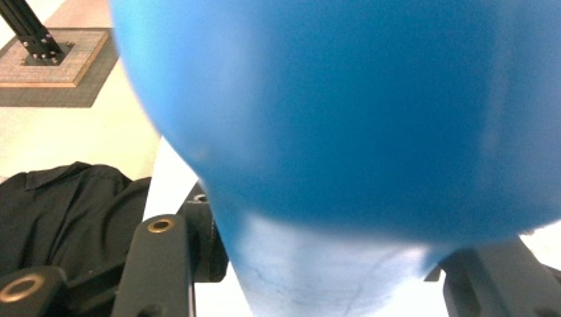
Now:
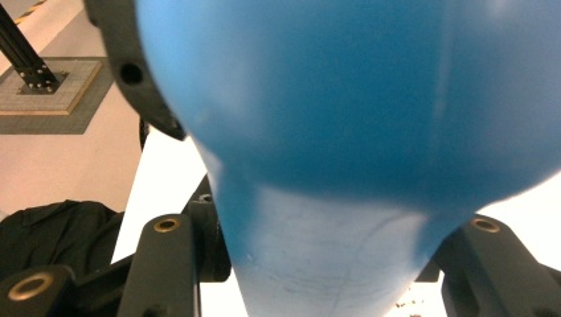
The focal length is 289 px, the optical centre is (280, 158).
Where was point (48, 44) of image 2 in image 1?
[52, 14]
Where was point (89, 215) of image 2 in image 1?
[103, 180]
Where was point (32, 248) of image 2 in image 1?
[37, 216]
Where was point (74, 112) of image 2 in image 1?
[81, 85]
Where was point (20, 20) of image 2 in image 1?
out of view
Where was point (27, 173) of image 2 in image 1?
[34, 147]
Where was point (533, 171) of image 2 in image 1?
out of view
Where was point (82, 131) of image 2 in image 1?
[90, 104]
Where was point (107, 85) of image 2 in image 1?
[115, 57]
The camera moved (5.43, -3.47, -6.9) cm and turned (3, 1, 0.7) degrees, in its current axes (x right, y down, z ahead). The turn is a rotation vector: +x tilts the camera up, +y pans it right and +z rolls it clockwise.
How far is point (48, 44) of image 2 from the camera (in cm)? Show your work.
In image 1: (52, 14)
Lens distortion: small
Without the rotation = (52, 14) rotated by (-3, -1, -0.7) degrees = (48, 33)
Parallax in y = 33 - 44 = -11 px
Pixels from centre = 33 - 158 = -125 px
Depth = (focal length * move down - pixels from centre * move ahead) / parallax = (289 * (-3.47) - (-125) * (-6.9)) / (-11) = (-1002.83 - 862.5) / (-11) = -1865.33 / (-11) = 169.6 cm
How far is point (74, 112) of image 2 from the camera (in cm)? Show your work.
In image 1: (81, 85)
Lens distortion: small
Without the rotation = (81, 85) rotated by (-3, -1, -0.7) degrees = (75, 103)
Parallax in y = 103 - 112 = -9 px, too small to triangulate
Depth by eye ~ 133.2 cm
